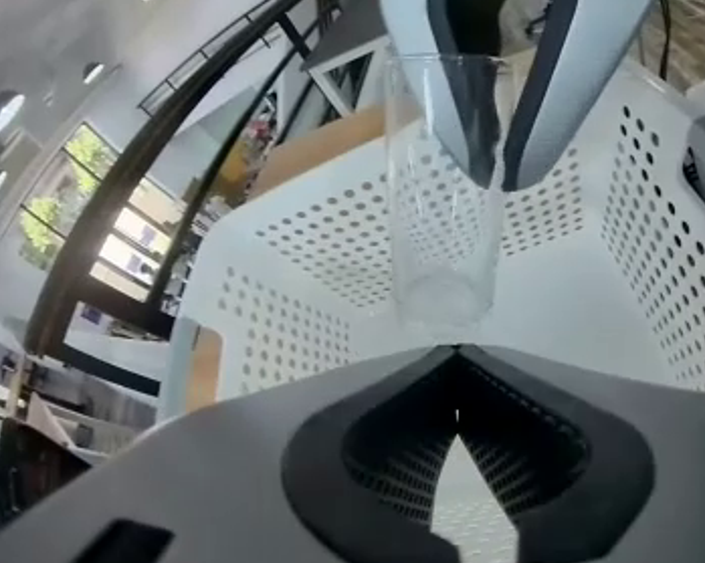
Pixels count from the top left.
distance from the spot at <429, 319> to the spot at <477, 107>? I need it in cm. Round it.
10 centimetres.
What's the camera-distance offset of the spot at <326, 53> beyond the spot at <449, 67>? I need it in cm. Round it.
105 centimetres.
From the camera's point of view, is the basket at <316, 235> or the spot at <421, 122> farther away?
The basket at <316, 235>.
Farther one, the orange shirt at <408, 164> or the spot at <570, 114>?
Can't see any orange shirt.
